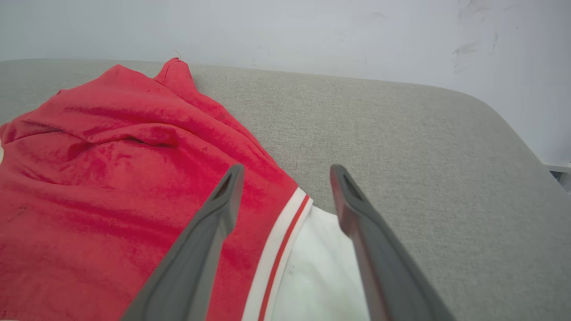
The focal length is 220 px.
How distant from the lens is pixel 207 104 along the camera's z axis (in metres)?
0.266

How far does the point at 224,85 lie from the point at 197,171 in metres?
0.183

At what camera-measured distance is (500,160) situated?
0.249 metres

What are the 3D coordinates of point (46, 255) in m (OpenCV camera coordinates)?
(-0.181, 0.074, 0.154)

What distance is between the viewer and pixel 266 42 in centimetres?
51.8

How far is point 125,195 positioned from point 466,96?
0.517 metres

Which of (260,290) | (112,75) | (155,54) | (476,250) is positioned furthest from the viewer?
(155,54)

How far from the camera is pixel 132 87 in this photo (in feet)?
0.875

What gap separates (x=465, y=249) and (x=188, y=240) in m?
0.218

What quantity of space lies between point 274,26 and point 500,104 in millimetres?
601

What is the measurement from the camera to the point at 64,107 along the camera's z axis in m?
0.233

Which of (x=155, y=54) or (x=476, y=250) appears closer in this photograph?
(x=476, y=250)

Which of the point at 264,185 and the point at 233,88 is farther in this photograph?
the point at 233,88

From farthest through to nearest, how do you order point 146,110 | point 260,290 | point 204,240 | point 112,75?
point 112,75 → point 146,110 → point 260,290 → point 204,240

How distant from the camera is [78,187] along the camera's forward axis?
0.183m

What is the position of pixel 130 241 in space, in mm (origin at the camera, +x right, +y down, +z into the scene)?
(-118, 65, 163)

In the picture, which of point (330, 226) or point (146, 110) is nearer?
point (330, 226)

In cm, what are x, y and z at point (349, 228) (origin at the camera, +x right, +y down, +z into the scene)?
(2.5, 2.7, 8.3)

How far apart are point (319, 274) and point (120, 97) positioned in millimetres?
268

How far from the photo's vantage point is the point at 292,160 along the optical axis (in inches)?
9.01

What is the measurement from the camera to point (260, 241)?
6.45 inches

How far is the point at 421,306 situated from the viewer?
2.04 inches

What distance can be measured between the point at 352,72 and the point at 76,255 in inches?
22.72
